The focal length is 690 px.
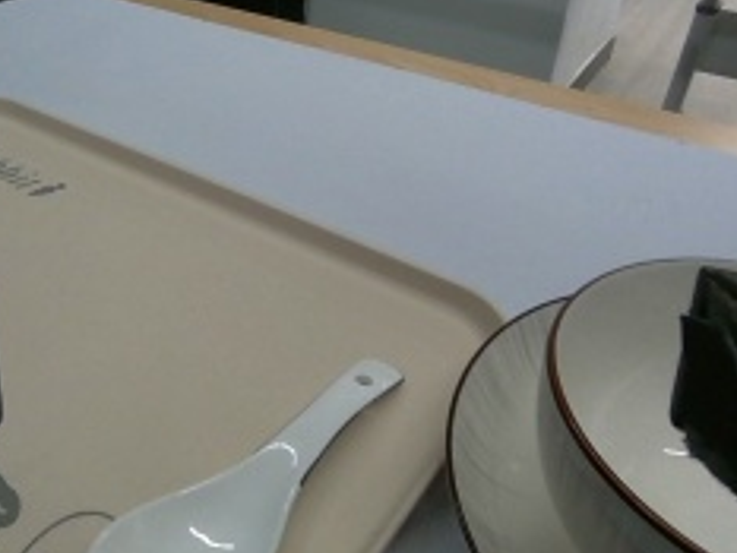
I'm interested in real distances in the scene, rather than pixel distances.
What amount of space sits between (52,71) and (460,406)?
0.422 meters

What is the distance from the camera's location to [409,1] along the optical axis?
5.613ft

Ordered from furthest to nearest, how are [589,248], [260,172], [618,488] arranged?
[260,172], [589,248], [618,488]

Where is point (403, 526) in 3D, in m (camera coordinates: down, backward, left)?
(0.079, -0.223, -0.010)

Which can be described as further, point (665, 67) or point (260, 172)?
point (665, 67)

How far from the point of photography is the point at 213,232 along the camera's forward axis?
1.092ft

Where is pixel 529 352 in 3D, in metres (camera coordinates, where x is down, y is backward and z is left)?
(0.027, -0.254, -0.056)

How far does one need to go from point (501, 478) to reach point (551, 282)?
0.434ft

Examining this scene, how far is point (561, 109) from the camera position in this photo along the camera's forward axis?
53.9cm

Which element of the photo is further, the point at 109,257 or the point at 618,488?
the point at 109,257

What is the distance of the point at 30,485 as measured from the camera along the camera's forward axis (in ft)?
0.699

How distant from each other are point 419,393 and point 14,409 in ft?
0.487

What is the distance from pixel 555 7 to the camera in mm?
1621

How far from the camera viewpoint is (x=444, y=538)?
22.2 cm

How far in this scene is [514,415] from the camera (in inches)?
9.51

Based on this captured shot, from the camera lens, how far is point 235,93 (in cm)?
47.8

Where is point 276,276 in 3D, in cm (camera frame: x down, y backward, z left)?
(0.0, -31.1, 4.2)

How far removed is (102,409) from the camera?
241 millimetres

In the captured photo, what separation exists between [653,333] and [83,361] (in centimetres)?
19.9

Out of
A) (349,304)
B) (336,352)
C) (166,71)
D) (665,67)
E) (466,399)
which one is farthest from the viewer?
(665,67)

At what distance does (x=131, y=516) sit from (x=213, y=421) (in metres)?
0.054

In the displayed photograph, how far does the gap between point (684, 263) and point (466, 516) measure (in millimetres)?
100
